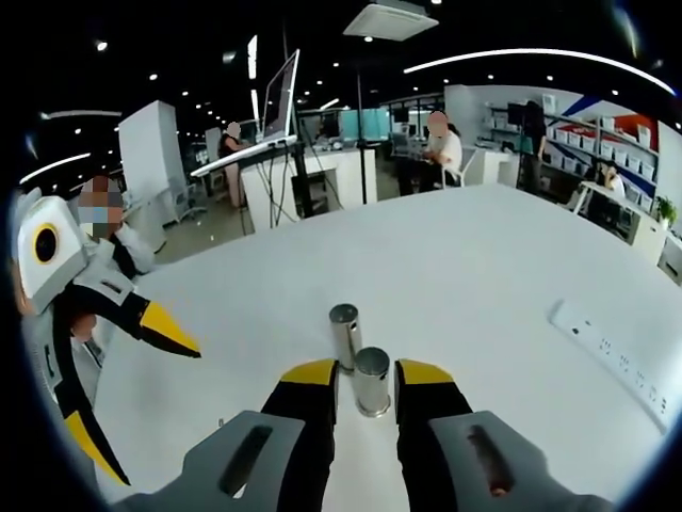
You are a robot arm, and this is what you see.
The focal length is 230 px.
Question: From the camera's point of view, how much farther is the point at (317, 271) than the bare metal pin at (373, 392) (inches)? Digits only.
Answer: 7.3

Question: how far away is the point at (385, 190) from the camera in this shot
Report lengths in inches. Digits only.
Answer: 119.6

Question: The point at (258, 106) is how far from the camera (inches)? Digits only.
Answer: 146.0

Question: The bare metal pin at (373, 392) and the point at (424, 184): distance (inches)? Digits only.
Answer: 96.9

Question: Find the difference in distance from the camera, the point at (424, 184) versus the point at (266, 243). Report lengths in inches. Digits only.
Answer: 74.5

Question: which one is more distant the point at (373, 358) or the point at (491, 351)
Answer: point at (491, 351)

